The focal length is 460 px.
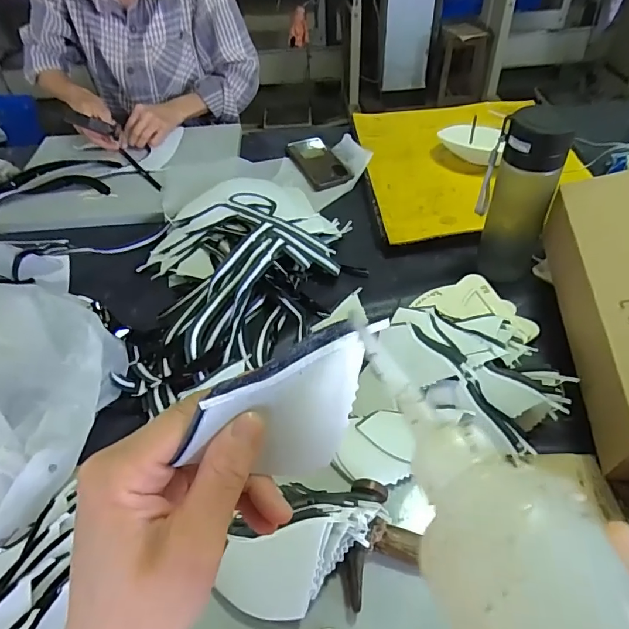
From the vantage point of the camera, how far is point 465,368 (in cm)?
44.2

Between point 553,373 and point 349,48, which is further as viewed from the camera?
point 349,48

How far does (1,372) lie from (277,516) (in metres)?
0.34

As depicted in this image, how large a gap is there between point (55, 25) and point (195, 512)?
1085mm

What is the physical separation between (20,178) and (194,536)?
841 mm

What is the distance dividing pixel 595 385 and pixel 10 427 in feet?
1.76

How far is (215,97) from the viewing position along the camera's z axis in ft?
3.11

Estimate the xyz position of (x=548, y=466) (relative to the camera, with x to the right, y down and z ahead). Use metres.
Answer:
(0.222, 0.144, 0.432)

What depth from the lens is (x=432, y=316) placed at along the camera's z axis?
1.627 feet

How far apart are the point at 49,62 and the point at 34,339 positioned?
784 mm

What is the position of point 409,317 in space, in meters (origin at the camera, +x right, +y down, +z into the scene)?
(0.105, 0.004, 0.501)

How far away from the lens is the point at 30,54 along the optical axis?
932mm

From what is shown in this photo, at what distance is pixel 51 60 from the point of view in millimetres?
937

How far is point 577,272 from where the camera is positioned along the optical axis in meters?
0.48

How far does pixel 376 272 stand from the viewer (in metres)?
0.65

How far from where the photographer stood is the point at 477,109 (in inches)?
36.47

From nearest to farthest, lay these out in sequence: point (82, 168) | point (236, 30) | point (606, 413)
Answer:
point (606, 413), point (82, 168), point (236, 30)

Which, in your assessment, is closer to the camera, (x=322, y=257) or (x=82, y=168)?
(x=322, y=257)

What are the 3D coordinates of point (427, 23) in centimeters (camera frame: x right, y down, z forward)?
(60.7, -156.1, 244.5)

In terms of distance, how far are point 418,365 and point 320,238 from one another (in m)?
0.28

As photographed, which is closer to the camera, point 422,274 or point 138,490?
point 138,490

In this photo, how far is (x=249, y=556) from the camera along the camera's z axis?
1.108 feet

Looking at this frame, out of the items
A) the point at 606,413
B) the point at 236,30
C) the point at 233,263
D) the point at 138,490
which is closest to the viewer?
the point at 138,490
